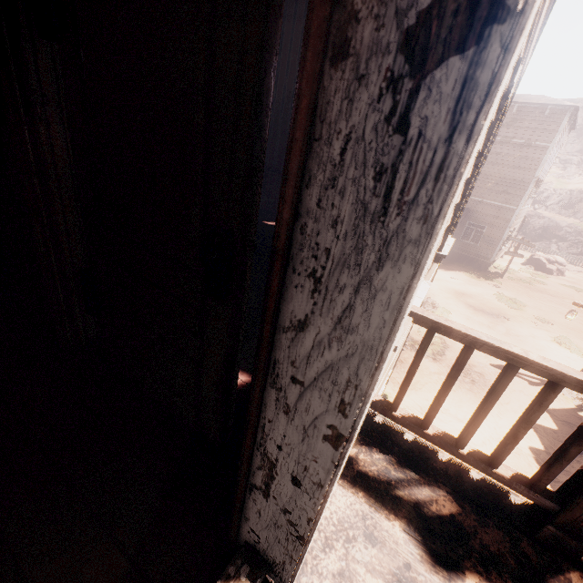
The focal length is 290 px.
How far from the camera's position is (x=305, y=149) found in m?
0.54

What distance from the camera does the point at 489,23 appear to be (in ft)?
1.20

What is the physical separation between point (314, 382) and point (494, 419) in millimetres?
11136

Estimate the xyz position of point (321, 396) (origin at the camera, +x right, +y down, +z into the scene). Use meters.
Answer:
(0.07, 0.26, 0.71)

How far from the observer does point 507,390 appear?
10500 mm

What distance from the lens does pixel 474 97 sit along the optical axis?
1.30 ft

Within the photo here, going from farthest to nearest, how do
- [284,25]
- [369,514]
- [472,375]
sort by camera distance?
[472,375] → [284,25] → [369,514]

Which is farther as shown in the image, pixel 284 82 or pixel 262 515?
pixel 284 82

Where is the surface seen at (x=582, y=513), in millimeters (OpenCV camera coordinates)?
(1428, 1089, 1431)

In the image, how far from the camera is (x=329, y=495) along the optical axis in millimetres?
828

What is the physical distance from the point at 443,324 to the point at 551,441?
10.9 metres

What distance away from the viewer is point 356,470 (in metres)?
1.72

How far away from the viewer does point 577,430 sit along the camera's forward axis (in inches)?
55.7

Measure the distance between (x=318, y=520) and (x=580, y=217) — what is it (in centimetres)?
4808

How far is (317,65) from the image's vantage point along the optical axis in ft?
1.55

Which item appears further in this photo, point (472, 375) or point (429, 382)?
point (472, 375)

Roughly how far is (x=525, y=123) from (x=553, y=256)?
44.4 ft

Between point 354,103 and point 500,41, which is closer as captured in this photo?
point 500,41

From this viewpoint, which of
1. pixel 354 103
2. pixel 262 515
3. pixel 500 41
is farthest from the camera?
pixel 262 515

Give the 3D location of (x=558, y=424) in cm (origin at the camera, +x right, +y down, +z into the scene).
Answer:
(860, 429, 938)

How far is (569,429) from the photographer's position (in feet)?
30.4

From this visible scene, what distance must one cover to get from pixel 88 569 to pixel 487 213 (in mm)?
26378

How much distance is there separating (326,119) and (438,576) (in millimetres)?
1915
